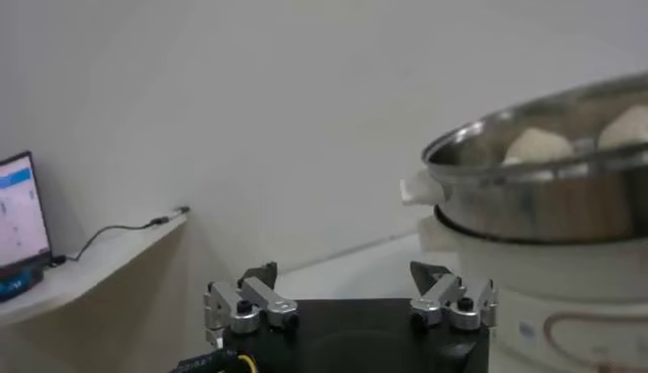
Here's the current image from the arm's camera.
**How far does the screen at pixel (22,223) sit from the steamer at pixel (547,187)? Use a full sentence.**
distance from the steamer at pixel (547,187) to the screen at pixel (22,223) is roughly 921 mm

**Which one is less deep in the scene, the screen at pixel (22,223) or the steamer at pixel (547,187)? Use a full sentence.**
The screen at pixel (22,223) and the steamer at pixel (547,187) differ in depth, and the closer of them is the steamer.

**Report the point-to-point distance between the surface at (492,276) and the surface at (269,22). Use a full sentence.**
The straight-line distance between the surface at (492,276) and the surface at (269,22) is 579 mm.

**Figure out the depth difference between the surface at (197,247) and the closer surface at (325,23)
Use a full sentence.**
The surface at (197,247) sits deeper in the scene than the surface at (325,23), by 124 mm.

